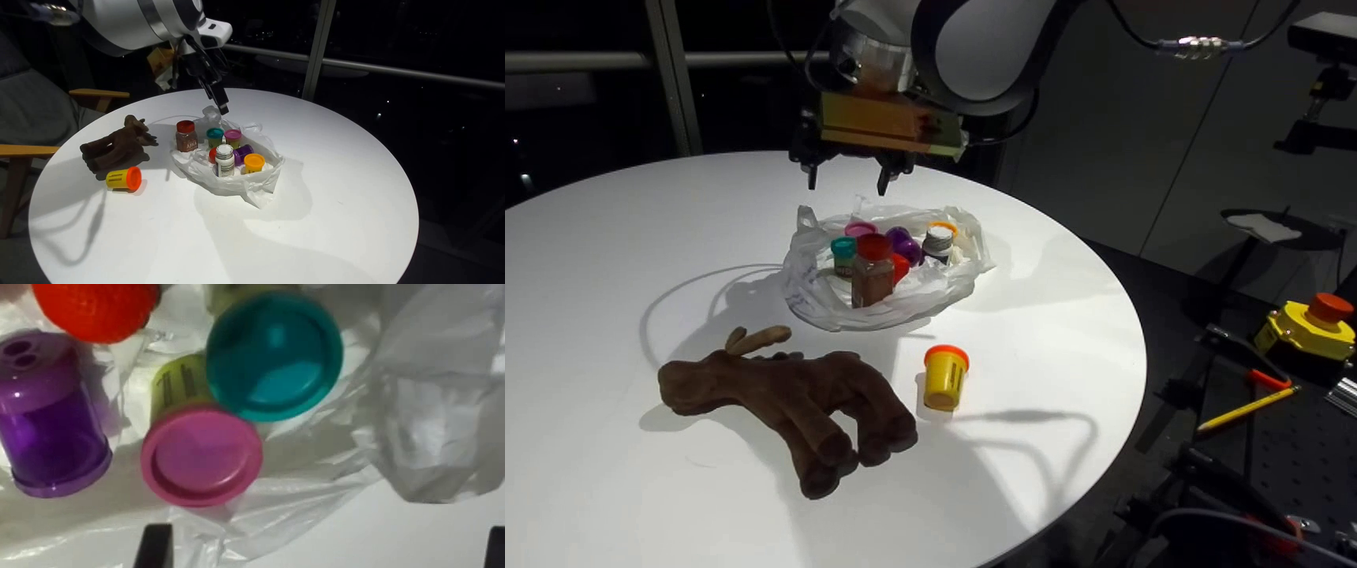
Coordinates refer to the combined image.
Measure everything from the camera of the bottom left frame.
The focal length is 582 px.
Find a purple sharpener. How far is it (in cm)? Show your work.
Pixel: (44, 422)
Endpoints: (16, 333), (63, 495)
Span in the image = √((63 − 16)² + (495 − 333)²) = 169 px
Actual span ≈ 7.1 cm
Depth = focal length × actual span / span in the image = 582 × 7.1 / 169 = 24.5 cm
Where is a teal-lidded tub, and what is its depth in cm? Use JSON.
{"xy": [274, 356], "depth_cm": 21.1}
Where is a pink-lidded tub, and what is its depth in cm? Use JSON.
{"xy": [202, 458], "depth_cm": 23.2}
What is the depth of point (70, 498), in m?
0.290
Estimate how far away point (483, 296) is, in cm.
18.6
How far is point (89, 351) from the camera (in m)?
0.251
